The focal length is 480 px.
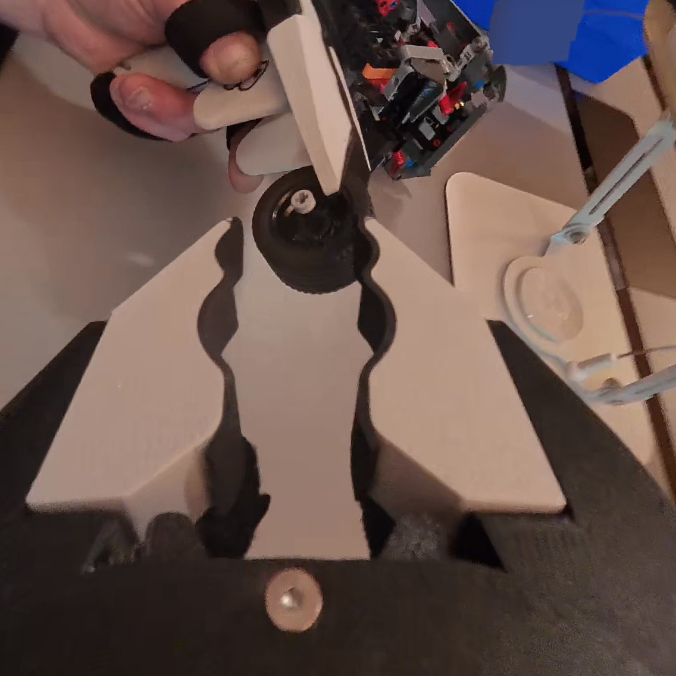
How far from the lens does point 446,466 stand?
0.072 m

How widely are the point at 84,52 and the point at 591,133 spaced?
51.8cm

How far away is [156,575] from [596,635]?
45 millimetres

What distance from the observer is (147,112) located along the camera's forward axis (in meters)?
0.201

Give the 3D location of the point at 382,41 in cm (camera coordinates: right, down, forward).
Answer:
(2.7, -18.2, 27.1)

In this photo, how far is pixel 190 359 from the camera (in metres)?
0.083

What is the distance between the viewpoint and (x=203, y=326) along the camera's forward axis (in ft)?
0.303

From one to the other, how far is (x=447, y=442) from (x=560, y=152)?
50.5 cm

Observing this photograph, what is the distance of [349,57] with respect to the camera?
11.08 inches

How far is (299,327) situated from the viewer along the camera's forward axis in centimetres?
29.7

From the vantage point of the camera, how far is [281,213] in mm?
160

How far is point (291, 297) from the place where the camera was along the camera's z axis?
0.989ft

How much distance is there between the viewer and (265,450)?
10.54 inches

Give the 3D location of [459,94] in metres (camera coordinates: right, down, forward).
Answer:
(0.072, -0.146, 0.272)

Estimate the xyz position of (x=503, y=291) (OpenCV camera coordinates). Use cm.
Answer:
(12.4, -4.0, 37.4)
